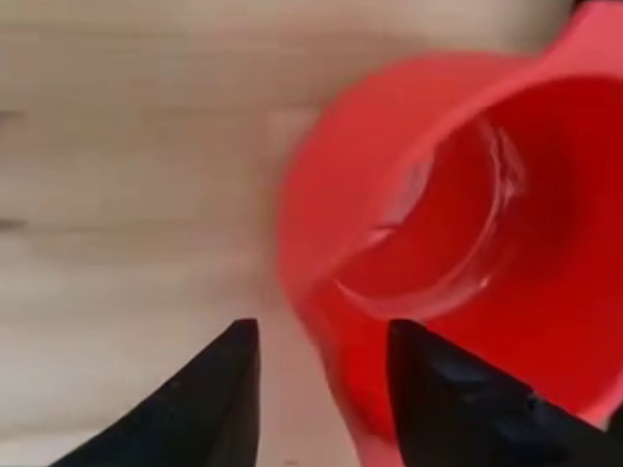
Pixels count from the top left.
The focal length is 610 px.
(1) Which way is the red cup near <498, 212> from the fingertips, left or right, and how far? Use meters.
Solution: 0.042 right
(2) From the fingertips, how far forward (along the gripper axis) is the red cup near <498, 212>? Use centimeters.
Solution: 3.8
